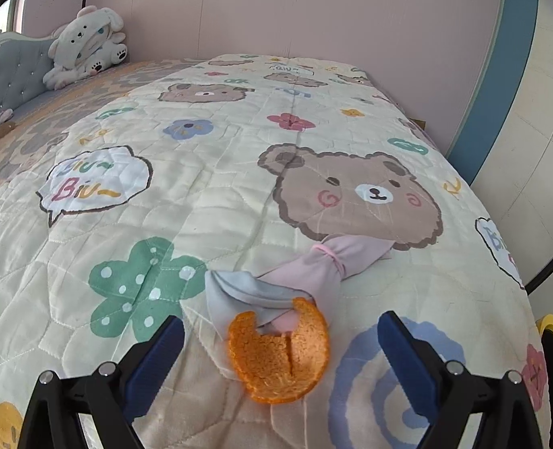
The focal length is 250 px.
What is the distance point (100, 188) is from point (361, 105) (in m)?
0.65

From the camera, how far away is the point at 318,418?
0.10m

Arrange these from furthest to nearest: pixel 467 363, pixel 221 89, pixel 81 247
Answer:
pixel 221 89, pixel 81 247, pixel 467 363

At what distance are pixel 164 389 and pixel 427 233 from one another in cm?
27.2

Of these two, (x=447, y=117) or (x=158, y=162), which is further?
(x=447, y=117)

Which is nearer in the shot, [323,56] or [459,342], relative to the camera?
[459,342]

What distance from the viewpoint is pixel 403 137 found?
46.5 cm

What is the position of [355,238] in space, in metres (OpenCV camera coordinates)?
(0.060, 0.010, 0.182)

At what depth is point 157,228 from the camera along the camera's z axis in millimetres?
193

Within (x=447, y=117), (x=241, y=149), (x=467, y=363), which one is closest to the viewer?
(x=467, y=363)

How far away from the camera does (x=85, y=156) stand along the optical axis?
0.27m

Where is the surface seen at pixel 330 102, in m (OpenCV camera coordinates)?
(0.141, -0.328, 0.591)

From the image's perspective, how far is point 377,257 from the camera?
0.19m

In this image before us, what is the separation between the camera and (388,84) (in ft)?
4.07

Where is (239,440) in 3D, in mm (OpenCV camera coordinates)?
(-19, 108, 88)

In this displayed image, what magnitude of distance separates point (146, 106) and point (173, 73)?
0.49 m

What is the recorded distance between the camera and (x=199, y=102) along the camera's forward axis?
0.46m

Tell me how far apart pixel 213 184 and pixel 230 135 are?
0.13 metres

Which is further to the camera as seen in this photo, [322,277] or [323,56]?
[323,56]

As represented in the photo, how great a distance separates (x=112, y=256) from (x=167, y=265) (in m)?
0.05

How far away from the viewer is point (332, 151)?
335 mm

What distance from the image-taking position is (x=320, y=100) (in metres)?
0.58

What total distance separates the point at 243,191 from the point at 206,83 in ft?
1.83
